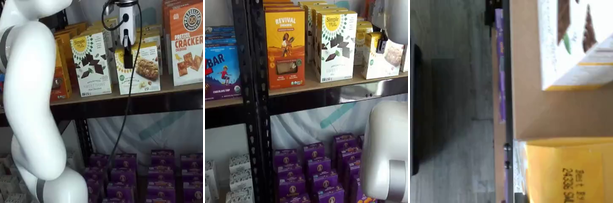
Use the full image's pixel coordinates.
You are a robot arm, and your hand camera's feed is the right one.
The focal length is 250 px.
1. I want to know how far the tan board at 533,114 is from the camera. Measure in centimeters. Number only.
25.2
2. distance the spot at 413,73 and the tan board at 533,114
Measure in centimeters. Number only.
58.4
3. What's the camera's distance to the spot at 457,9 (centimeters)? Number only.
102.6
4. Of the spot at 461,131 and the spot at 517,9, which has the smaller depth?
spot at 517,9
5. Could you work out the distance between the spot at 427,22 and the spot at 517,9 (centimeters)? Number only.
84.0
6. Give an estimate of the distance between the spot at 461,131 and the spot at 470,24. Measure in centimeters. Number only.
42.6
7. Along the viewing direction, how far away is the spot at 470,24 (centimeters)? Number only.
102.2
